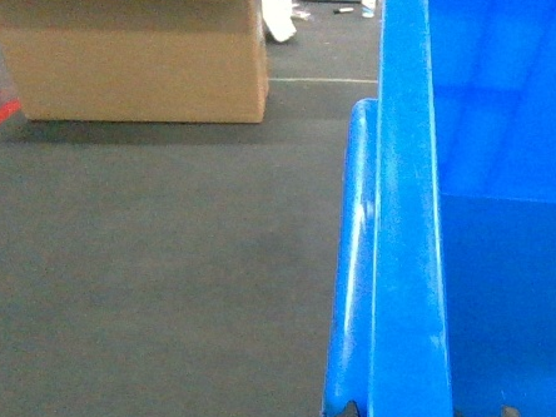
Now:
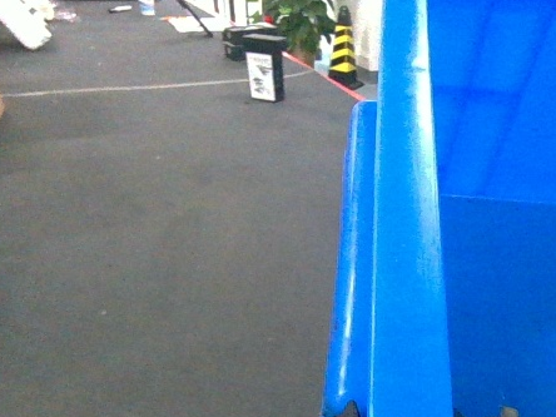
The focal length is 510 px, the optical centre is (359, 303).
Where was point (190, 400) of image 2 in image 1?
hidden
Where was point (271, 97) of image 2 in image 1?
hidden
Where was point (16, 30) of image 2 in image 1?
[270, 25]
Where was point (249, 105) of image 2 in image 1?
hidden
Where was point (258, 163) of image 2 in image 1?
hidden
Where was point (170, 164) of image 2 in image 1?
hidden
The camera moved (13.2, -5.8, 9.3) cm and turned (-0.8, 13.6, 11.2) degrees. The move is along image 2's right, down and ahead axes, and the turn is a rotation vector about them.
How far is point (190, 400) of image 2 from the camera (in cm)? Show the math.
In image 1: hidden, so can't triangulate
Estimated depth: about 45.3 cm
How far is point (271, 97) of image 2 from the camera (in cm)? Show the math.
In image 1: hidden, so can't triangulate
Estimated depth: about 120.7 cm
